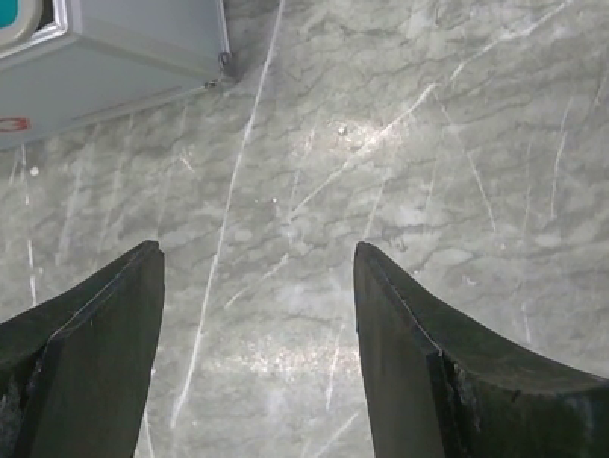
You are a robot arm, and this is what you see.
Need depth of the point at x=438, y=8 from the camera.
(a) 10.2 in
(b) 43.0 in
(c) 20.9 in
(a) 10.2 in
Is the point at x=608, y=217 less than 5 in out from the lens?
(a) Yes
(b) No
(b) No
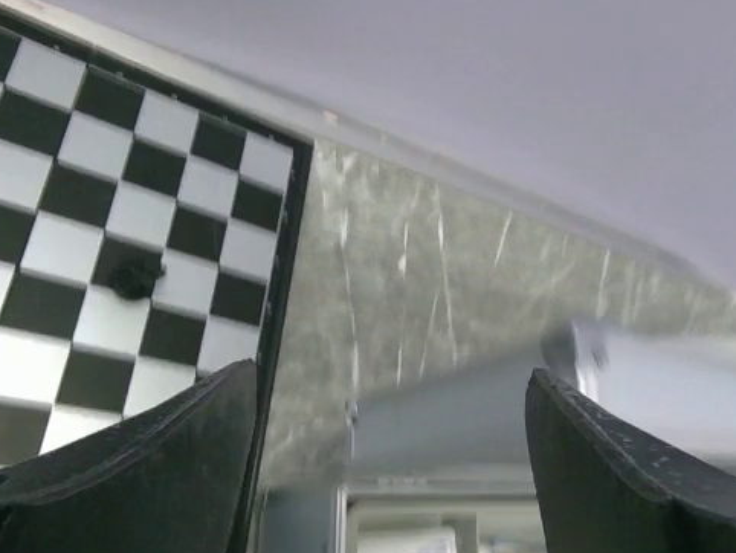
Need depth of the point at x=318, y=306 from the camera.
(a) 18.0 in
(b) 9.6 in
(a) 18.0 in
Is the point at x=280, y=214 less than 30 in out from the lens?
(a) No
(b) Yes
(b) Yes
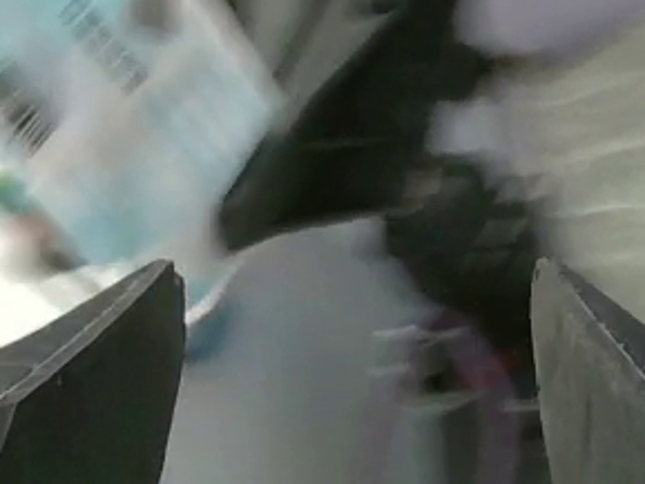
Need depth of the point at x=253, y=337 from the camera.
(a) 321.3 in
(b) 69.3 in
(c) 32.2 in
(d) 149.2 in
(c) 32.2 in
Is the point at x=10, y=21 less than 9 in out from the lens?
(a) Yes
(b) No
(a) Yes
